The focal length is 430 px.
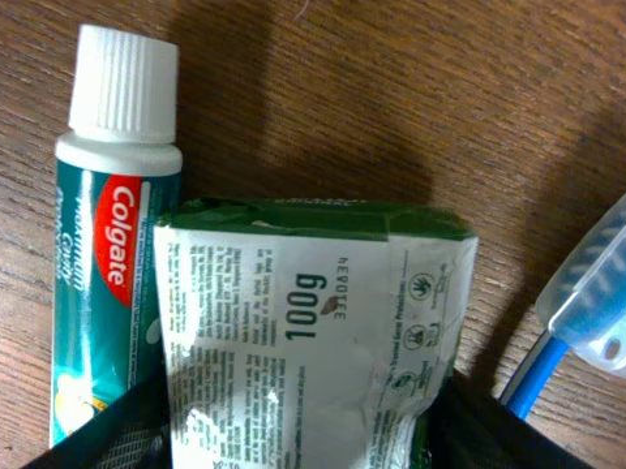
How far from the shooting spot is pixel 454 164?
0.09 metres

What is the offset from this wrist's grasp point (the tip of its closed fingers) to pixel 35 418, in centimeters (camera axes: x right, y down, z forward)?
(-7.2, 1.6, 1.6)

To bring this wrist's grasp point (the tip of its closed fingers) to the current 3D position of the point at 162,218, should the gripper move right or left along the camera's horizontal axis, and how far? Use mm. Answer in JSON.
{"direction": "left", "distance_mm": 22}

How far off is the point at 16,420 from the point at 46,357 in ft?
0.07

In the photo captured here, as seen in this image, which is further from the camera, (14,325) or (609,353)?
(14,325)

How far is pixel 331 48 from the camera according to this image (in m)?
0.09

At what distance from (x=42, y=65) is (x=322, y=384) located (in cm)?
8.7

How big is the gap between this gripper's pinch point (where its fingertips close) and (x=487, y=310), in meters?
0.05

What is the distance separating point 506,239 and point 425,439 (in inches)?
1.83

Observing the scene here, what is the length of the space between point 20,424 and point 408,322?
11.1 cm

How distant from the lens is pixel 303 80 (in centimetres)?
8.8

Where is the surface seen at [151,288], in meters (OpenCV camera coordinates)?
(-0.029, 0.010, 0.076)

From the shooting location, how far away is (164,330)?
0.226ft

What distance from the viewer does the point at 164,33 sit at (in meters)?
0.09

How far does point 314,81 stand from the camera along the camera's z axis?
3.45 inches

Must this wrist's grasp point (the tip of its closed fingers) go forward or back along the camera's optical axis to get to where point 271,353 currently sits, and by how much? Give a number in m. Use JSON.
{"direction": "back", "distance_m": 0.027}

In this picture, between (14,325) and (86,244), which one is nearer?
(86,244)

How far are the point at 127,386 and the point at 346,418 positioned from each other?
0.135ft

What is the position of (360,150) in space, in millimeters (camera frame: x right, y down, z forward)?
(10, -18, 91)

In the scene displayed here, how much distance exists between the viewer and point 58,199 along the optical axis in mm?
71

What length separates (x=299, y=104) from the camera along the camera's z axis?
0.09 metres

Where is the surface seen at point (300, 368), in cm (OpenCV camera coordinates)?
(-0.2, 2.2, 6.8)

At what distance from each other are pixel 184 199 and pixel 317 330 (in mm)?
47

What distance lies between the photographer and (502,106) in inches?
3.45
